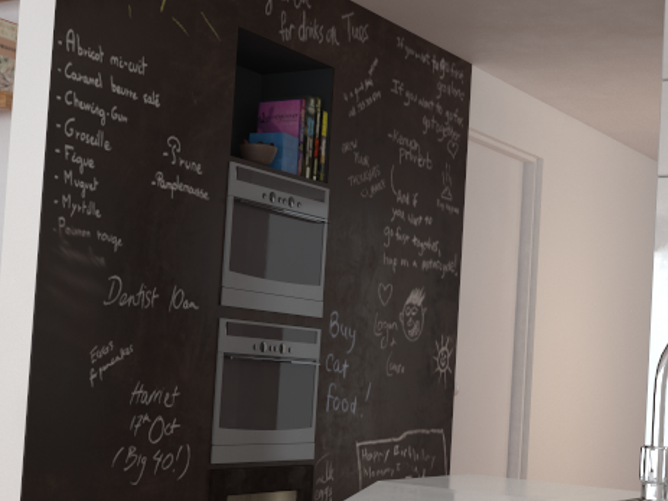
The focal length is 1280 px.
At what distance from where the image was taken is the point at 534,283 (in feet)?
20.3

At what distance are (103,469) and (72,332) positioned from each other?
41 cm

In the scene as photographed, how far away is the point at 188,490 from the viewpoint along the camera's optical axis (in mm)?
3932

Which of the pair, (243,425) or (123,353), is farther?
(243,425)

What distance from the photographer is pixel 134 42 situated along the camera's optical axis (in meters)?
3.74

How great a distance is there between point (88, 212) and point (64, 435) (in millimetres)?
620

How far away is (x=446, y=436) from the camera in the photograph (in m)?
5.38

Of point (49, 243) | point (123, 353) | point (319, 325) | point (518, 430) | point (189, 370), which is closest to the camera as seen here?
point (49, 243)

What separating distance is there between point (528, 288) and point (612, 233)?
1072 millimetres

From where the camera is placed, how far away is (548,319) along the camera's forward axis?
6.31 metres

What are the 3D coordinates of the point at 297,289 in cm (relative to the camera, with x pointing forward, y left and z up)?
(443, 13, -14)

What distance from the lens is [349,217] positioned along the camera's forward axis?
4732mm

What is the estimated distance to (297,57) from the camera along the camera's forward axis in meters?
4.52

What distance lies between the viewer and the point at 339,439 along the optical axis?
15.3 feet

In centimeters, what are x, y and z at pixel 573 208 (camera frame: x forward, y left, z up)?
(657, -122, 21)

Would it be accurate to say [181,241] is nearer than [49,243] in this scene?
No

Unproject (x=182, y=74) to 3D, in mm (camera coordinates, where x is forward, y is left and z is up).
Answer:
(3921, 462, 535)

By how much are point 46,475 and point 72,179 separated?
2.66 ft

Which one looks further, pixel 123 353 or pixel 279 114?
pixel 279 114

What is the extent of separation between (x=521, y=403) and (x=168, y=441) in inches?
105

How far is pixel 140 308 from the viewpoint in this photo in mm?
3752

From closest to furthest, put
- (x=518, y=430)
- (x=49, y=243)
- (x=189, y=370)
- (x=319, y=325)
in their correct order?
(x=49, y=243) → (x=189, y=370) → (x=319, y=325) → (x=518, y=430)

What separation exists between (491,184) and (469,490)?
10.9 feet
